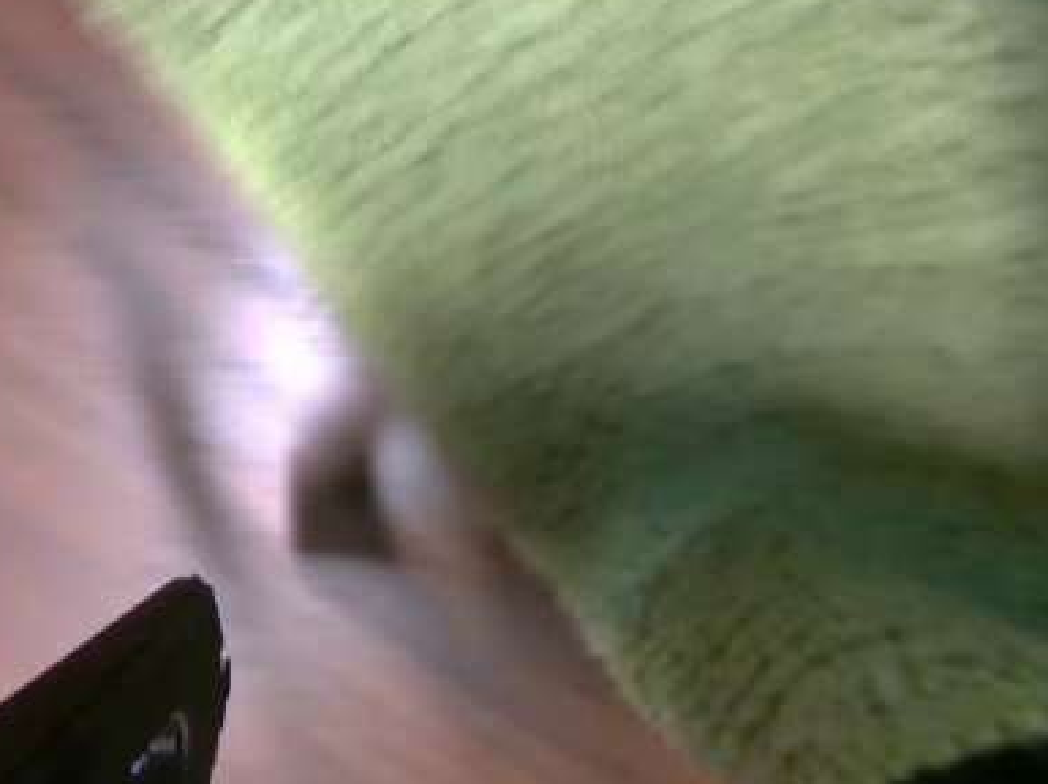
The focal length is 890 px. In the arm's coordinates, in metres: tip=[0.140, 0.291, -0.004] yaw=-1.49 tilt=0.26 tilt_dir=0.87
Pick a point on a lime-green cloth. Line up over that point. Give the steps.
Lime-green cloth: at (793, 151)
Spot straight below the gripper: (502, 588)
Offset right in the image: about 0.029 m
Offset up in the image: about 0.052 m
Image right, in the arm's axes = (cos(yaw), sin(yaw)) = (cos(-1.49), sin(-1.49)) = (0.081, -0.997)
Image up, in the arm's axes = (-sin(yaw), cos(yaw)) = (0.997, 0.081)
Move = offset right * image right + offset up * image up = 0.029 * (0.081, -0.997) + 0.052 * (0.997, 0.081) = (0.054, -0.025) m
New position = tip + move = (0.140, 0.291) + (0.054, -0.025) = (0.194, 0.266) m
Length of the move = sqrt(0.054^2 + (-0.025)^2) = 0.060 m
Lined up before the move (within 0.02 m)? 0.060 >= 0.02, so no
